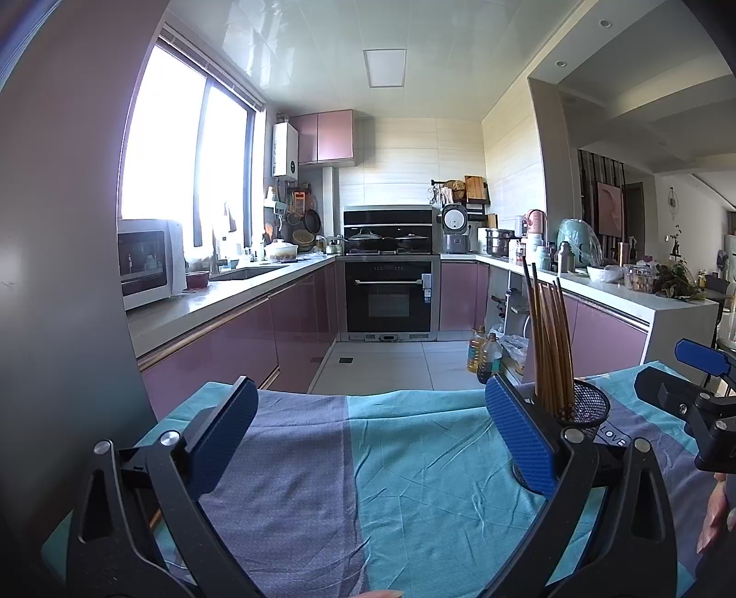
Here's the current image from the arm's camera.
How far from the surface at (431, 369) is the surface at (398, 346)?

1.6 ft

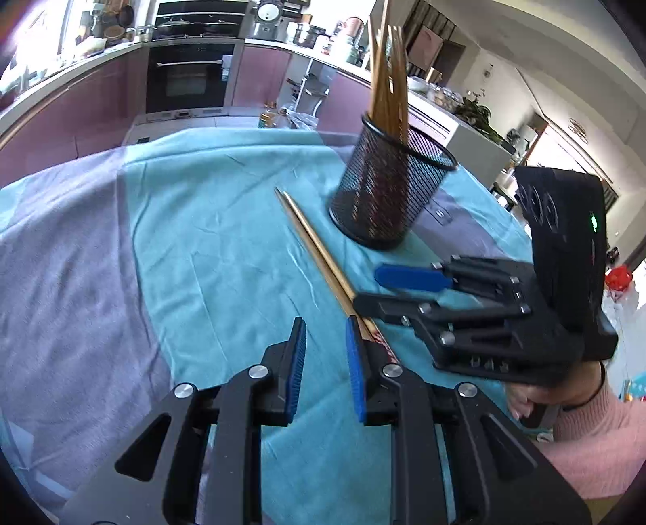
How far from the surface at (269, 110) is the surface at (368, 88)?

3.1 ft

